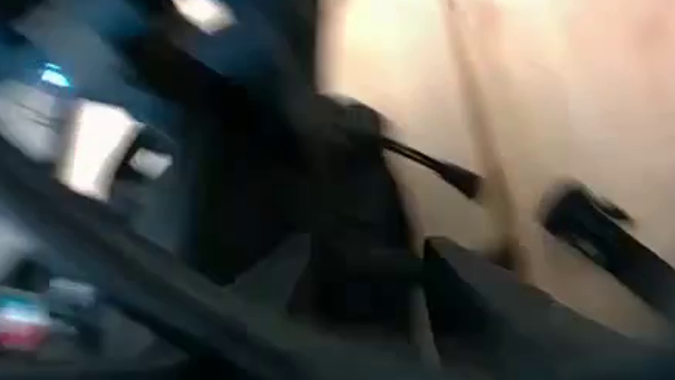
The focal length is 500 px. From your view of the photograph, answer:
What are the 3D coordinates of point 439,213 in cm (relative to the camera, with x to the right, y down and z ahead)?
(4.8, 1.1, 24.1)

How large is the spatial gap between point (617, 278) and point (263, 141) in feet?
0.45

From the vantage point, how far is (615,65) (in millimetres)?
209

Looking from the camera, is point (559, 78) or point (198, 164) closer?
point (198, 164)

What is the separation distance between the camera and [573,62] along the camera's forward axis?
8.72 inches

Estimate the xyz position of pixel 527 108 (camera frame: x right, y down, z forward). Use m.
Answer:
(0.086, -0.037, 0.229)

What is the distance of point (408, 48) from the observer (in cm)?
29.0

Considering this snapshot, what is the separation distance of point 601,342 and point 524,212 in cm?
15.7

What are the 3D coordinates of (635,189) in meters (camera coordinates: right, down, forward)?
(0.112, 0.000, 0.190)

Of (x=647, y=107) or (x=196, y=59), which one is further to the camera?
(x=647, y=107)

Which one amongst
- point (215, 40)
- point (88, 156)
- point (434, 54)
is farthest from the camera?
point (88, 156)

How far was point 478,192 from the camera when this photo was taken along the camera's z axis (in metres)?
0.23

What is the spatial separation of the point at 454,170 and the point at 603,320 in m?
0.09

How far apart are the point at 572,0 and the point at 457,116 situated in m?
0.07

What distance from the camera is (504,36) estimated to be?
0.819 feet

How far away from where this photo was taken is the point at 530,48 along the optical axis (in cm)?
23.8

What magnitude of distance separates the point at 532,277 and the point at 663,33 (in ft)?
0.37

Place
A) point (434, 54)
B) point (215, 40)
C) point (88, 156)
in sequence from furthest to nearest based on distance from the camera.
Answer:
point (88, 156), point (434, 54), point (215, 40)

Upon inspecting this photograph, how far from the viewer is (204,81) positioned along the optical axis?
13.2 cm

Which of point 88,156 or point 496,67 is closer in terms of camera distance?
point 496,67

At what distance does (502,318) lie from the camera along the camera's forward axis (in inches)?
2.77

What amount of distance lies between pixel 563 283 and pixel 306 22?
141mm

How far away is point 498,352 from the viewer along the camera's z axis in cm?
7.3
